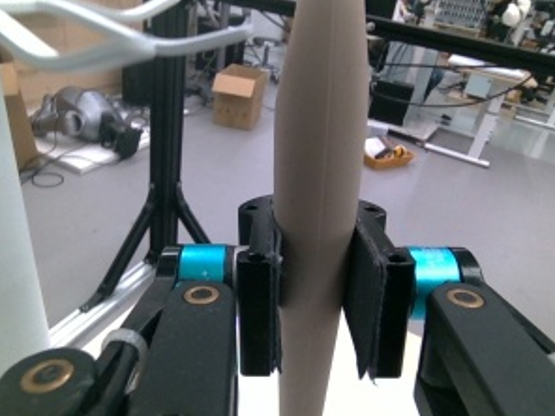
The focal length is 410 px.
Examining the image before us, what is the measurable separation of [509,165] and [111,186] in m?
3.063

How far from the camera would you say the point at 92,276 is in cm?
144.6

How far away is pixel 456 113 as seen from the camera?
441.6 cm

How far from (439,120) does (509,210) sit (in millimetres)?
1678

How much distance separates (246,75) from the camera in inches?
114.61

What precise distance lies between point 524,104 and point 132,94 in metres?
4.843

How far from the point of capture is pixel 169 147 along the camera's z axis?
1.313m

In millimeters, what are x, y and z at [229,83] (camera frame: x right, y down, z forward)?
(-334, -865, 2828)

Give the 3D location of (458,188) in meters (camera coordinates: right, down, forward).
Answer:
(1.225, -0.133, 2.783)

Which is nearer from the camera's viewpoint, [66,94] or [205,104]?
[66,94]

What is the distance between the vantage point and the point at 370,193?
2475 mm

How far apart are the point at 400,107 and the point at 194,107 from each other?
1.721 meters

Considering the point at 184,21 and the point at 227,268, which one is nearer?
the point at 227,268

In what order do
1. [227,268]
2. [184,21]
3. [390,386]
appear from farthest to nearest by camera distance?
1. [184,21]
2. [390,386]
3. [227,268]

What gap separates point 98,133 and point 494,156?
123.49 inches

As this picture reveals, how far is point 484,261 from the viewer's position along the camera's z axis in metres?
2.043

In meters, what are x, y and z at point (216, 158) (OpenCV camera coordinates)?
(-0.373, -0.302, 2.484)

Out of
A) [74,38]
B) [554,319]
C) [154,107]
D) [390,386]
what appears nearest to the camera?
[390,386]

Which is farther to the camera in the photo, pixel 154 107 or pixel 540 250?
pixel 540 250

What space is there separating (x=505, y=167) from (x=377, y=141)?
3.850 feet

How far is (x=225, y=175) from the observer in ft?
7.585

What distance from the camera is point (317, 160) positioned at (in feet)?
0.281

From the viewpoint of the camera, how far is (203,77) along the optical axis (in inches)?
141.66
